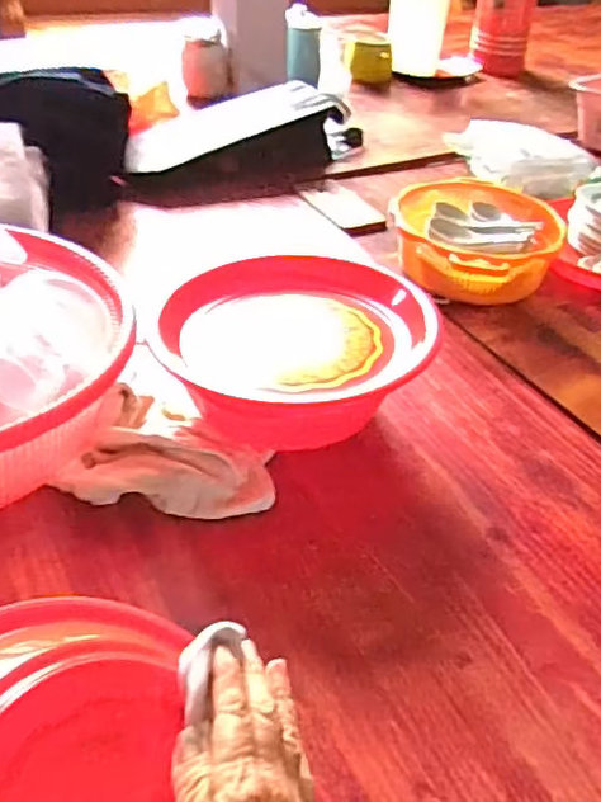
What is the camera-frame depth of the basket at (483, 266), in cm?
96.2
